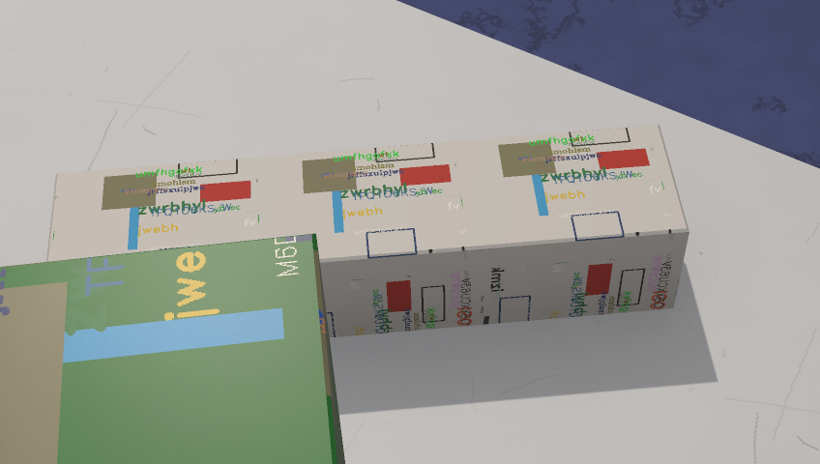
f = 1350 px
Does the gap between the lens and the surface at x=127, y=153 exceed 0.3 m?
a. No
b. Yes
Answer: b
Does the gap between the lens and the box located at x=419, y=224 exceed 0.79 m?
a. No
b. Yes
Answer: a
Does the gap between the lens and the surface at x=194, y=144 exceed 0.3 m?
a. No
b. Yes
Answer: b
Does the gap between the lens and the surface at x=739, y=323 exceed 0.6 m?
a. Yes
b. No
Answer: b
Does the gap between the lens and the surface at x=257, y=87 exceed 0.9 m?
a. Yes
b. No
Answer: b
Does the gap between the lens and the surface at x=107, y=207 exceed 0.7 m?
a. No
b. Yes
Answer: a
What's the z-distance of the surface at x=242, y=293 from the camera?
a. 0.49 m
b. 1.00 m
c. 0.12 m
d. 0.24 m
Answer: d
